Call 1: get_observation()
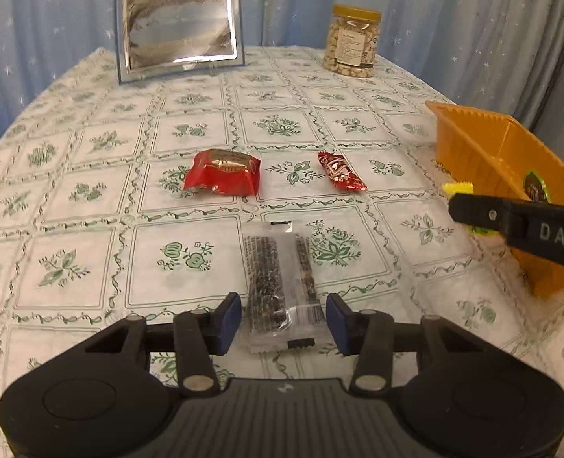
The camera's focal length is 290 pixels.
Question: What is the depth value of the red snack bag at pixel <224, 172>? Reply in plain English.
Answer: From the lens, the red snack bag at pixel <224, 172> is about 22.9 cm away.

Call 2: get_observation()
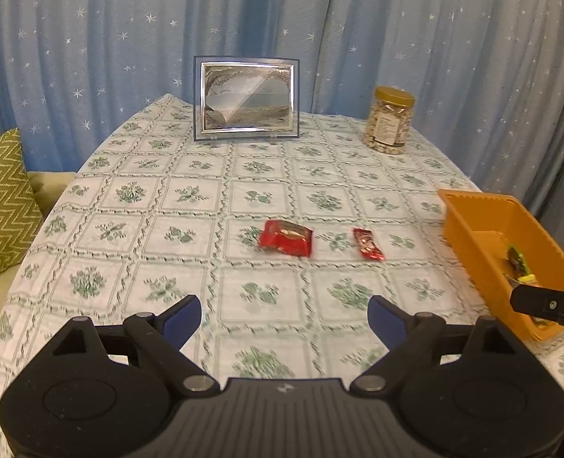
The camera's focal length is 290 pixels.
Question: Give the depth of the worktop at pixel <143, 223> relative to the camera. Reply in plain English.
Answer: The worktop at pixel <143, 223> lies at roughly 36.9 cm from the camera.

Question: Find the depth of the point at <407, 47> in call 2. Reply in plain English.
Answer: The point at <407, 47> in call 2 is at a depth of 69.6 cm.

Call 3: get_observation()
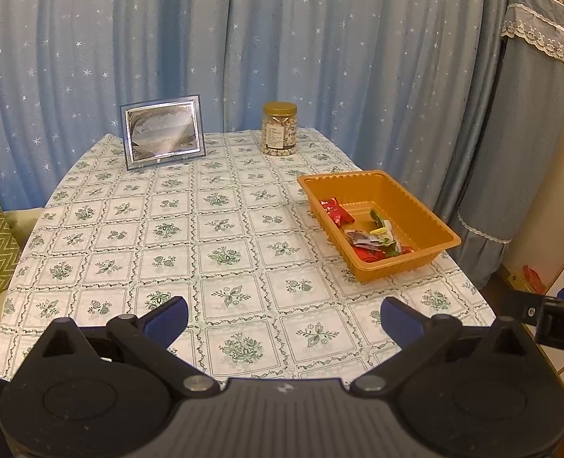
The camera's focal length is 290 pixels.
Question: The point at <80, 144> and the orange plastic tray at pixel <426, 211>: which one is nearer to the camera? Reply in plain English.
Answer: The nearer to the camera, of the point at <80, 144> and the orange plastic tray at pixel <426, 211>, is the orange plastic tray at pixel <426, 211>.

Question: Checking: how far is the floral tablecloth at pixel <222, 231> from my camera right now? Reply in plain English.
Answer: The photo places the floral tablecloth at pixel <222, 231> at a depth of 53.4 cm.

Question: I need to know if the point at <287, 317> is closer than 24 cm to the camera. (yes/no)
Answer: No.

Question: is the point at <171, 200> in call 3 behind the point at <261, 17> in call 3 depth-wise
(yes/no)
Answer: No.

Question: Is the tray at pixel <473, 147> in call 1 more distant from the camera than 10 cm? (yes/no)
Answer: Yes.

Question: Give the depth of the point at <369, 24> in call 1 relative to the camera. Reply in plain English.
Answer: The distance between the lens and the point at <369, 24> in call 1 is 43.1 cm.

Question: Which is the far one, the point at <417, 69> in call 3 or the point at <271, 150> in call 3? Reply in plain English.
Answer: In terms of distance to the camera, between the point at <417, 69> in call 3 and the point at <271, 150> in call 3 the larger belongs to the point at <417, 69> in call 3.

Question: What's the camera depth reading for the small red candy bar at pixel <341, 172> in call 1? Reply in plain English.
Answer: The estimated depth of the small red candy bar at pixel <341, 172> in call 1 from the camera is 25.8 cm.

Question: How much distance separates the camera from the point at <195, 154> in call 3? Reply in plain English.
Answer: The range from the camera to the point at <195, 154> in call 3 is 75.6 cm.

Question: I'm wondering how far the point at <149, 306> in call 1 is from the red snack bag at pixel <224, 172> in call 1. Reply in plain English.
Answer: As the crow flies, the red snack bag at pixel <224, 172> in call 1 to the point at <149, 306> in call 1 is 11.8 cm.

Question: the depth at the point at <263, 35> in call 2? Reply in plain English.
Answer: The point at <263, 35> in call 2 has a depth from the camera of 71.0 cm.

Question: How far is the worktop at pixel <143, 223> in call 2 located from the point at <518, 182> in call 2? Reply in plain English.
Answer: As the crow flies, the worktop at pixel <143, 223> in call 2 to the point at <518, 182> in call 2 is 147.7 cm.

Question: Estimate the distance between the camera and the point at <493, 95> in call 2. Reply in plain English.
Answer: The depth of the point at <493, 95> in call 2 is 74.6 cm.

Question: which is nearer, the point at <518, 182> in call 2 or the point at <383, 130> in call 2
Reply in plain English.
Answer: For the point at <518, 182> in call 2 versus the point at <383, 130> in call 2, closer to the camera is the point at <383, 130> in call 2.

